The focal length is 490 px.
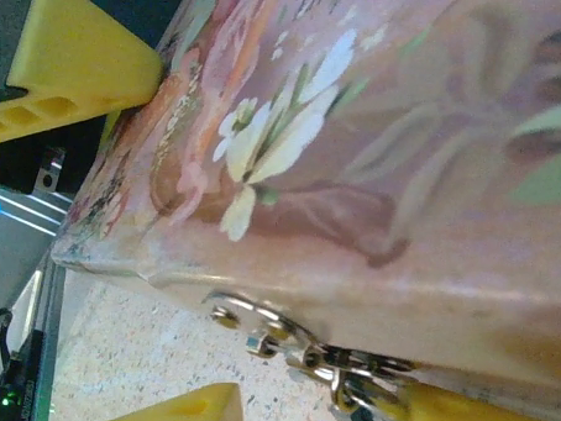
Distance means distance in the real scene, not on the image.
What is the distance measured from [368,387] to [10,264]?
0.712m

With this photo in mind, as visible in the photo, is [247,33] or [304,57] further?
[247,33]

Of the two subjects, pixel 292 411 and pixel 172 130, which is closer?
pixel 172 130

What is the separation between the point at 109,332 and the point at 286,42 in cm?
30.9

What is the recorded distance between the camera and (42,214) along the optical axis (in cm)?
66.6

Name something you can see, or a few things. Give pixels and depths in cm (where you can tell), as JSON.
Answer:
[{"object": "pink tin box", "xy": [433, 111], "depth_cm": 4.5}, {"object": "hasp", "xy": [247, 320]}, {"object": "padlock", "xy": [347, 393], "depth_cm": 8.2}]

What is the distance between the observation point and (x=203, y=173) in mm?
87

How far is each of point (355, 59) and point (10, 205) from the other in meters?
0.692

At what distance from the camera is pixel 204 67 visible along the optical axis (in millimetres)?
122

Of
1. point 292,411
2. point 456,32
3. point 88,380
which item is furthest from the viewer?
point 88,380

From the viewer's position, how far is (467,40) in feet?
0.149

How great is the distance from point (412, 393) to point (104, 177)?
109 millimetres

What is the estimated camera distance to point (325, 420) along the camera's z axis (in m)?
0.151

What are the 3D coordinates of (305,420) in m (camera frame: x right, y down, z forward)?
(0.008, 0.070, 0.158)

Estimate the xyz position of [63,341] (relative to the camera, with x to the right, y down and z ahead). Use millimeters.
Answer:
(-187, 114, 424)

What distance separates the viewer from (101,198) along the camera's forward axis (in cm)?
13.7

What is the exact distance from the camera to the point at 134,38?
14.6 cm

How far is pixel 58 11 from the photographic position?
134 mm
